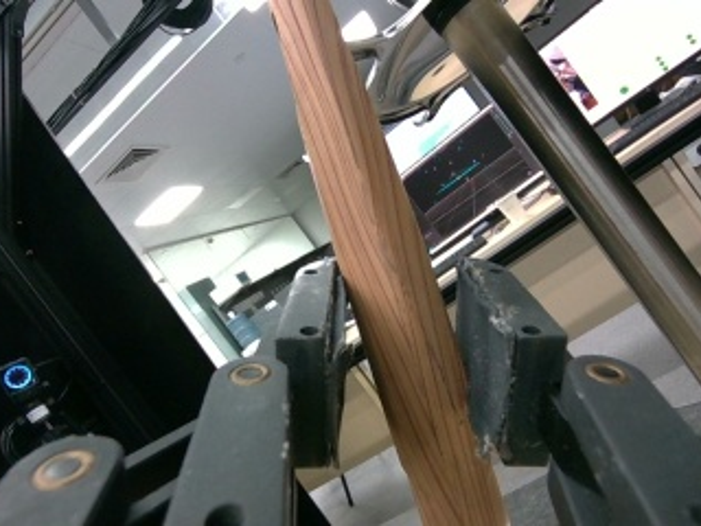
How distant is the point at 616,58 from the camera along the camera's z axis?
2042 millimetres

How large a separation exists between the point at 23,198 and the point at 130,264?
428mm

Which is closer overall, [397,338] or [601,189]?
[397,338]

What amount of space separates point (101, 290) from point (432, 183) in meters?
1.48

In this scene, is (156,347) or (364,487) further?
(364,487)

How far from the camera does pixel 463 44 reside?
0.475ft

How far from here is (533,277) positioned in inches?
69.09

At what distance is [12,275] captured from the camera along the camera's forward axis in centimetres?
146.8

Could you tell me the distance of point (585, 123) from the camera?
0.461ft

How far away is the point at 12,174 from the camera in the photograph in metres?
1.47

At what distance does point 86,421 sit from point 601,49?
2.44 meters

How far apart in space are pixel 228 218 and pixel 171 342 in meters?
3.96

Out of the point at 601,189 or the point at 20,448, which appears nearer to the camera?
the point at 601,189

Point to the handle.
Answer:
(391,220)

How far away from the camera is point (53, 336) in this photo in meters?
1.48

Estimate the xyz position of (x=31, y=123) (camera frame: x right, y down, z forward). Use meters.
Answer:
(-0.961, -0.420, 1.446)

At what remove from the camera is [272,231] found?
17.155ft

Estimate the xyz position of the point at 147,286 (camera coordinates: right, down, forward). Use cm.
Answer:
(-60.2, 6.9, 142.7)
